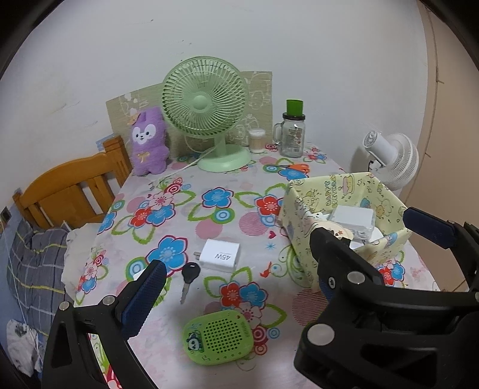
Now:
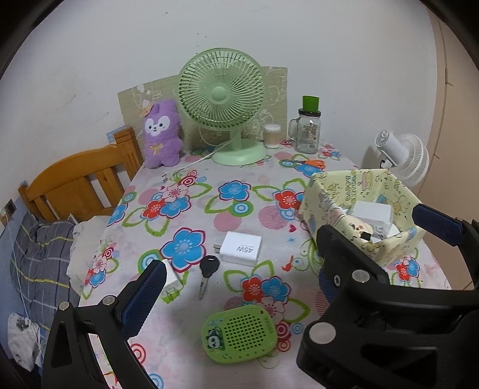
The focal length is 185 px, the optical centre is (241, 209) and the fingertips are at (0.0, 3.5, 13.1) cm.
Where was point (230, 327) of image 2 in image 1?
[209, 330]
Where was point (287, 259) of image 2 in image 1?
[266, 266]
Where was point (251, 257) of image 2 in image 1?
[229, 264]
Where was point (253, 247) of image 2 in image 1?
[231, 254]
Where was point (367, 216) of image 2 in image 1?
[348, 221]
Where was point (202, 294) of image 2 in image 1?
[183, 299]
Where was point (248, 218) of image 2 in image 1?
[229, 225]
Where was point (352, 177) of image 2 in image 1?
[332, 182]
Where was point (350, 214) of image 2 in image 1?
[330, 219]
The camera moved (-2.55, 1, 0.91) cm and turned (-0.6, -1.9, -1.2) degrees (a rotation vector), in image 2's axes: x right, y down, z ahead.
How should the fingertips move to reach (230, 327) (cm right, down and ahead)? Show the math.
In image 1: (209, 330)
Lens distortion: too large to triangulate
Estimated depth ≈ 19.4 cm
Right of the camera ≈ -1.3 cm
Down from the camera ≈ 14.6 cm
Offset = (right, down, depth) − fingertips = (-1.3, 14.6, 19.4) − (0.0, 3.5, 13.1) = (-1.3, 11.1, 6.3) cm
Between the fingers? no
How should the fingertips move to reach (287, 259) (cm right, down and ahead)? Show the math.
In image 1: (266, 266)
Lens distortion: too large to triangulate
Estimated depth ≈ 27.3 cm
Right of the camera ≈ 7.2 cm
Down from the camera ≈ 7.9 cm
Offset = (right, down, depth) − fingertips = (7.2, 7.9, 27.3) − (0.0, 3.5, 13.1) = (7.2, 4.4, 14.2) cm
Between the fingers? no
